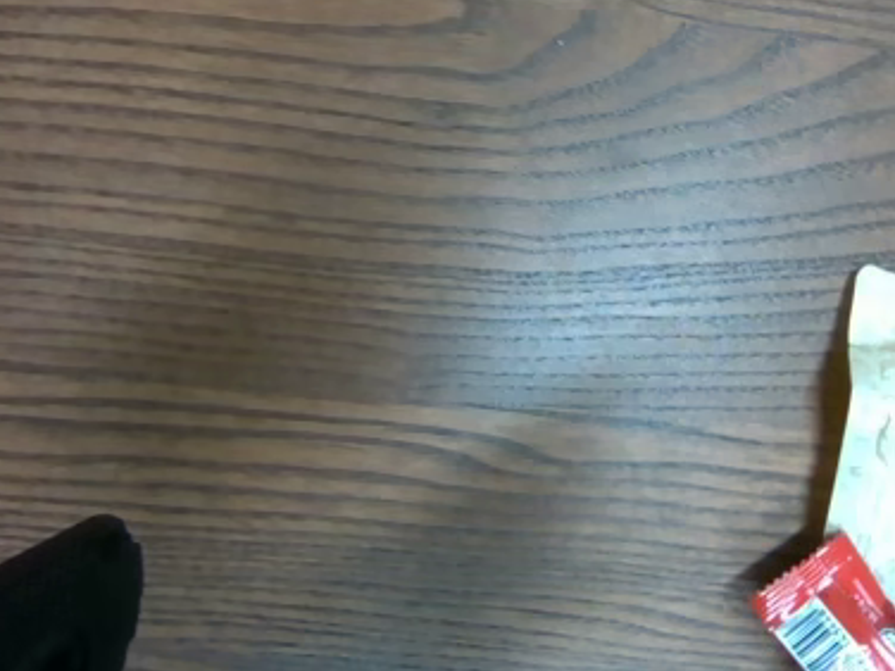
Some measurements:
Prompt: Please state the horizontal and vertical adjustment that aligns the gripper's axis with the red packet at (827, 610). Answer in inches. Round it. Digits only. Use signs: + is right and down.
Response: 3, 4

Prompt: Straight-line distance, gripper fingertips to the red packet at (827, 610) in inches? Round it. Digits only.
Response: 6

